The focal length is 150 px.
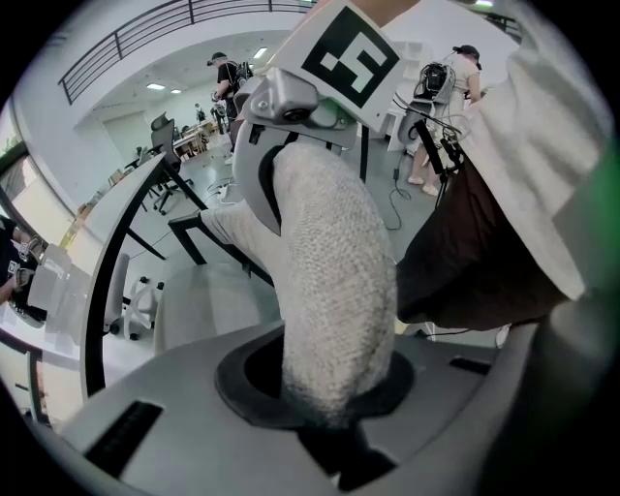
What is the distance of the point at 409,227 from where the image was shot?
111.0cm

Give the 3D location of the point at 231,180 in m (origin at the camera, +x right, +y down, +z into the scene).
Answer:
(-0.983, -0.841, 1.614)

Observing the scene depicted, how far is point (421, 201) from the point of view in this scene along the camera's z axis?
1290mm

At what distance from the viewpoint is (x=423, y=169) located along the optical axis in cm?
132.1

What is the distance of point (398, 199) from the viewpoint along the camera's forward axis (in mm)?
1303

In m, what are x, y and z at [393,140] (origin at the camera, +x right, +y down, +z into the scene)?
(1.371, -1.737, 1.867)

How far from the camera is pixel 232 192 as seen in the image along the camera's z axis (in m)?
1.464

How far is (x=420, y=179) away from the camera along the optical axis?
4.521 feet

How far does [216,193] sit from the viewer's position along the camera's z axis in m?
1.488

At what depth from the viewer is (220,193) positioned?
4.829 feet

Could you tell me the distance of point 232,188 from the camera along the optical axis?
150.2 centimetres
